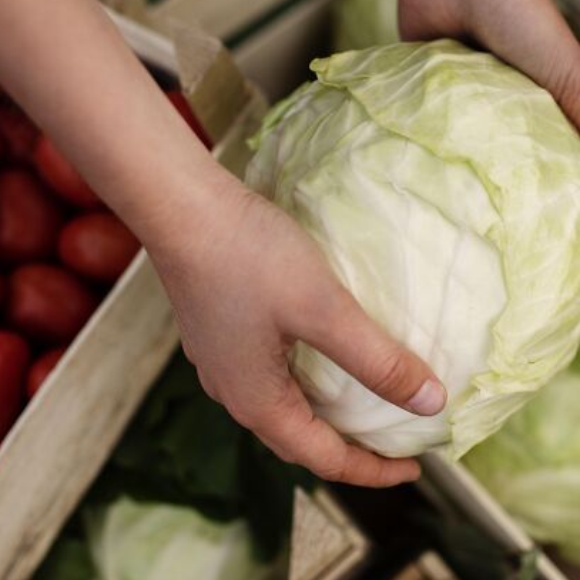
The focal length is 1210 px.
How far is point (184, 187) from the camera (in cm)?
48.1
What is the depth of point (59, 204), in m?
0.770
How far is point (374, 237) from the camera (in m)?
0.533
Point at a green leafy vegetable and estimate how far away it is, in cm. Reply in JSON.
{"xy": [441, 228], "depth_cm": 53.1}
